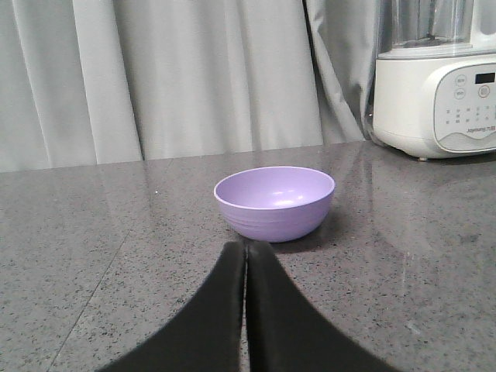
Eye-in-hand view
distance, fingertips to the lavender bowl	25.1 centimeters
